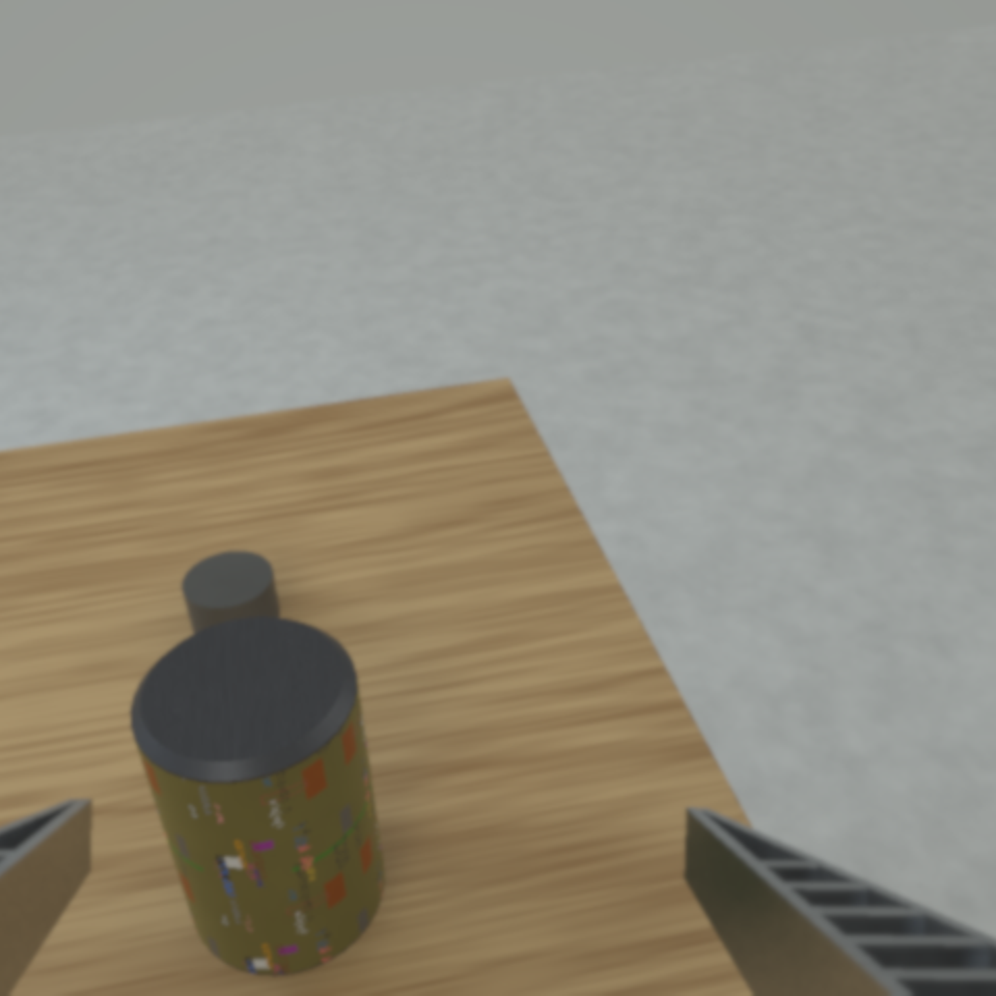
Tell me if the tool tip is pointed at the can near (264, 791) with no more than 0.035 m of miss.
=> No
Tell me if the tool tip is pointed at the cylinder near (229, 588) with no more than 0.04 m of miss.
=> No
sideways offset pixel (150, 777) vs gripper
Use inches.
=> Roughly 3.0 in left.
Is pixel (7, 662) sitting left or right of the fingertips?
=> That's left.
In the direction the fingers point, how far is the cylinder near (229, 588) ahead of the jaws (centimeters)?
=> 35.3 cm or so.
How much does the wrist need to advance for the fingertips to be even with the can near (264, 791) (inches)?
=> Still 5.9 in.
